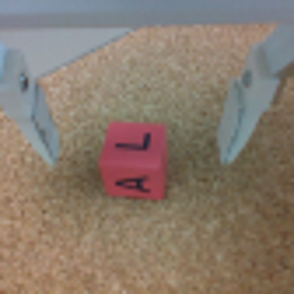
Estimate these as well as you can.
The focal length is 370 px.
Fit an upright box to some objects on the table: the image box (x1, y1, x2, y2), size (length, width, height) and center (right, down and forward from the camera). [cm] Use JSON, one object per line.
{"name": "red letter cube", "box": [98, 122, 168, 200], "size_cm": [3.7, 3.5, 3.5], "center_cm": [-0.6, 0.9, 22.7]}

